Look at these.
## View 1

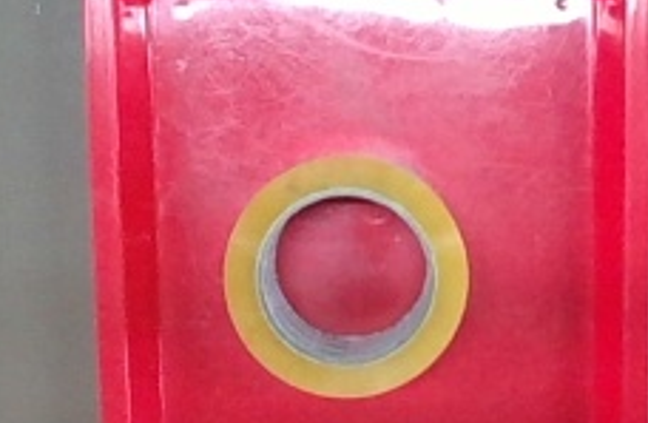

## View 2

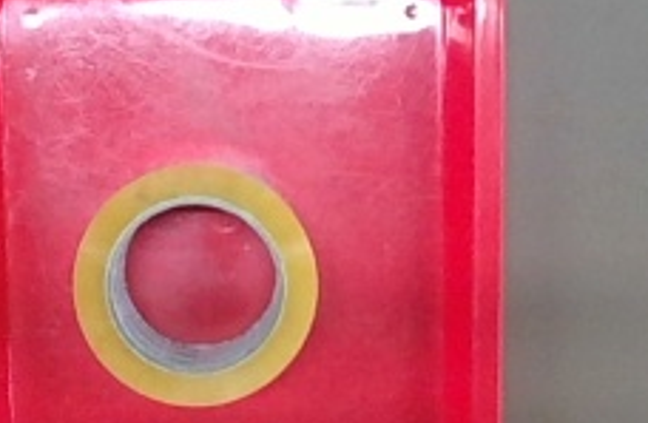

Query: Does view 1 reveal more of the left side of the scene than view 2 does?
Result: yes
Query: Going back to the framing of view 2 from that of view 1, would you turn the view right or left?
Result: right
